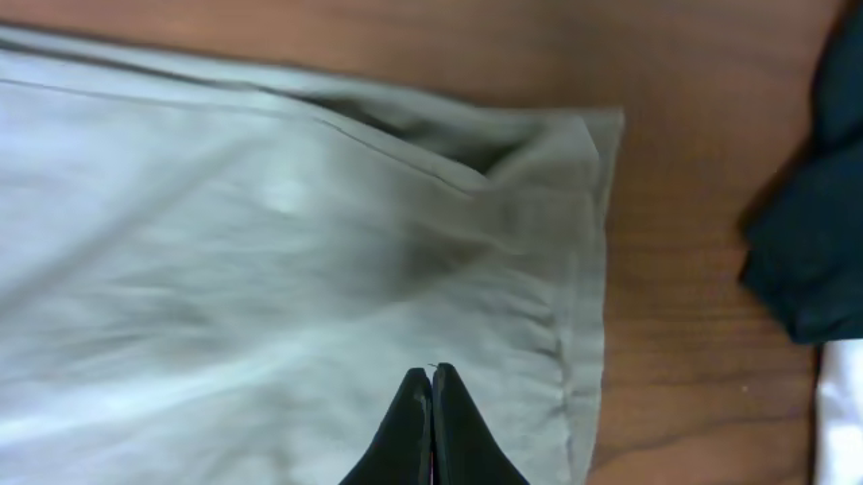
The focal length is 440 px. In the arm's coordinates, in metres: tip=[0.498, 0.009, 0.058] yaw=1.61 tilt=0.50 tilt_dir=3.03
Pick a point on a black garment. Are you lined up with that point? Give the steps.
Black garment: pixel (804, 236)
Going straight down, the gripper lands at: (414, 349)
Error right in the picture ≈ 0.143 m
Error up in the picture ≈ 0.041 m
Picture right, in the arm's axes = (cos(yaw), sin(yaw)) = (cos(1.61), sin(1.61)) = (-0.039, 0.999)
Picture up, in the arm's axes = (-sin(yaw), cos(yaw)) = (-0.999, -0.039)
Move = error right × picture right + error up × picture up = 0.143 × (-0.039, 0.999) + 0.041 × (-0.999, -0.039) = (-0.047, 0.141) m
Goal = tip + move = (0.498, 0.009) + (-0.047, 0.141) = (0.451, 0.150) m
Length of the move = √((-0.047)² + 0.141²) = 0.149 m
Lined up (within 0.02 m)? 0.149 ≥ 0.02, so no
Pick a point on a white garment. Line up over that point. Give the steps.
White garment: pixel (840, 381)
Going straight down, the gripper lands at: (414, 349)
Error right in the picture ≈ 0.159 m
Error up in the picture ≈ -0.012 m
Picture right, in the arm's axes = (cos(yaw), sin(yaw)) = (cos(1.61), sin(1.61)) = (-0.039, 0.999)
Picture up, in the arm's axes = (-sin(yaw), cos(yaw)) = (-0.999, -0.039)
Move = error right × picture right + error up × picture up = 0.159 × (-0.039, 0.999) + (-0.012) × (-0.999, -0.039) = (0.006, 0.159) m
Goal = tip + move = (0.498, 0.009) + (0.006, 0.159) = (0.504, 0.168) m
Length of the move = √(0.006² + 0.159²) = 0.159 m
Lined up before the move (within 0.02 m)? 0.159 ≥ 0.02, so no
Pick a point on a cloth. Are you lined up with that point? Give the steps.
Cloth: pixel (291, 233)
Going straight down, the gripper lands at: (414, 349)
Error right in the picture ≈ -0.044 m
Error up in the picture ≈ 0.042 m
Picture right, in the arm's axes = (cos(yaw), sin(yaw)) = (cos(1.61), sin(1.61)) = (-0.039, 0.999)
Picture up, in the arm's axes = (-sin(yaw), cos(yaw)) = (-0.999, -0.039)
Move = error right × picture right + error up × picture up = -0.044 × (-0.039, 0.999) + 0.042 × (-0.999, -0.039) = (-0.040, -0.046) m
Goal = tip + move = (0.498, 0.009) + (-0.040, -0.046) = (0.458, -0.037) m
Length of the move = √((-0.040)² + (-0.046)²) = 0.061 m
Lined up (within 0.02 m)? 0.061 ≥ 0.02, so no
